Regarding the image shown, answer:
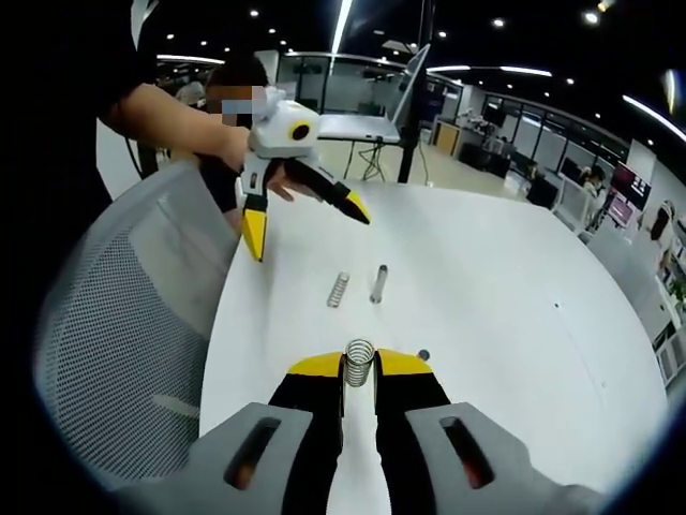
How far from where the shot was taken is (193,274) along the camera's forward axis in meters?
0.26

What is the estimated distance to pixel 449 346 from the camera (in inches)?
9.89

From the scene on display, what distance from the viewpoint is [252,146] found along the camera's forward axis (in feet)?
0.75

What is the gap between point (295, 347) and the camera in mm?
233

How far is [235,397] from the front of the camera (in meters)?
0.17

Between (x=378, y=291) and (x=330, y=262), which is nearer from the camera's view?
(x=378, y=291)

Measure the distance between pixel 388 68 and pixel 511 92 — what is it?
3.23 meters

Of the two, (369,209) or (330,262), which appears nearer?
(330,262)

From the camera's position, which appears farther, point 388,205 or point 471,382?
point 388,205

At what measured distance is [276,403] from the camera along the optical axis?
0.06 meters

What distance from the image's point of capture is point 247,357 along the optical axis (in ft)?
0.69

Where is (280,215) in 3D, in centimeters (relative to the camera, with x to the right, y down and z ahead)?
(-14.4, -7.8, 44.1)

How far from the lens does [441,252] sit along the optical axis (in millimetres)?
404

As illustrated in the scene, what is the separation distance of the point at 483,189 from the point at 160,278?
407.7 cm

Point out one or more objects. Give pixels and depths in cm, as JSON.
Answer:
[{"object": "spring", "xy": [359, 364], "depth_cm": 11.8}]

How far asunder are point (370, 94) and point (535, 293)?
5.62m

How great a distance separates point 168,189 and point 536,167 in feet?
19.30

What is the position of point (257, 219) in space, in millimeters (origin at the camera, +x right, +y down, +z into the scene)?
(-88, -32, 200)
